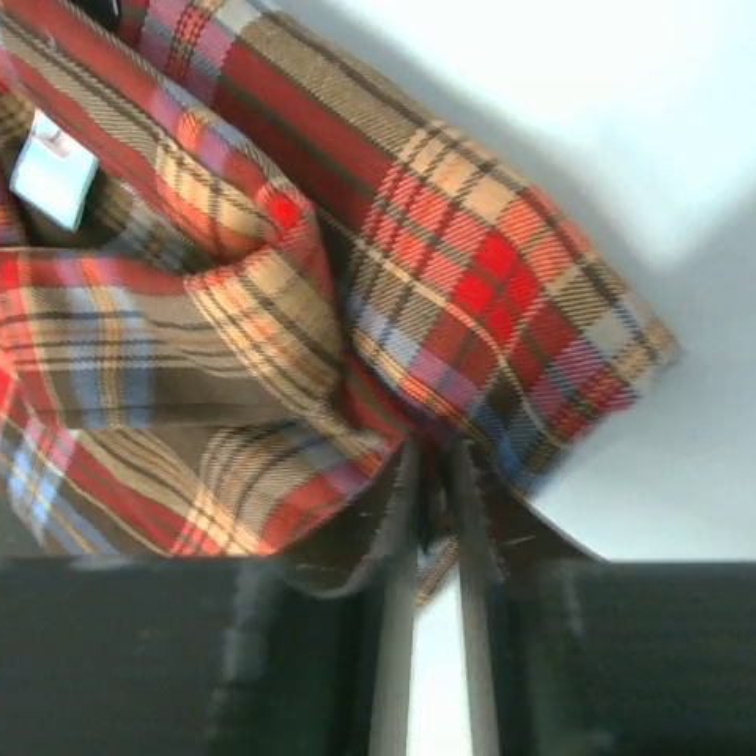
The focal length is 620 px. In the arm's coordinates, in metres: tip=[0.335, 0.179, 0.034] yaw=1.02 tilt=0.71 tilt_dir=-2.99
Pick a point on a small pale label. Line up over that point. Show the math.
Small pale label: pixel (54, 170)
Where the gripper would land: (426, 442)
Offset right in the image ≈ -0.116 m
Offset up in the image ≈ 0.060 m
Image right, in the arm's axes = (cos(yaw), sin(yaw)) = (cos(1.02), sin(1.02)) = (0.523, 0.852)
Image up, in the arm's axes = (-sin(yaw), cos(yaw)) = (-0.852, 0.523)
Move = offset right × image right + offset up × image up = -0.116 × (0.523, 0.852) + 0.060 × (-0.852, 0.523) = (-0.112, -0.067) m
Goal = tip + move = (0.335, 0.179) + (-0.112, -0.067) = (0.223, 0.112) m
Length of the move = √((-0.112)² + (-0.067)²) = 0.131 m
Lined up before moving (within 0.02 m)? 0.131 ≥ 0.02, so no
